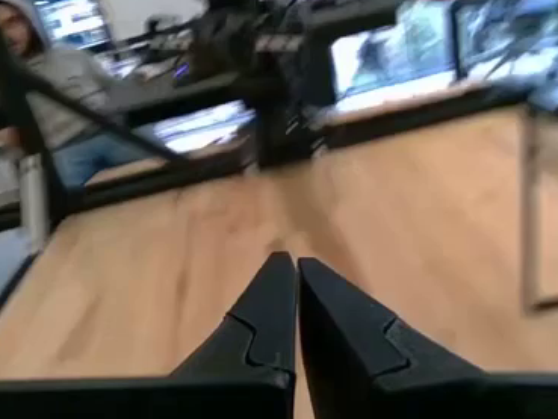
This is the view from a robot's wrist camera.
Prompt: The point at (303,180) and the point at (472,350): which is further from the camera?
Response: point at (303,180)

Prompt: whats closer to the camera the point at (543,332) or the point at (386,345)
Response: point at (386,345)

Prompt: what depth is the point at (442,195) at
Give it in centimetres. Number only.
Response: 57.0

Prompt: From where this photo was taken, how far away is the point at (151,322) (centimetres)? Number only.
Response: 47.7

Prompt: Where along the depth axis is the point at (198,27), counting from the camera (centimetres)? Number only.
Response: 52.7

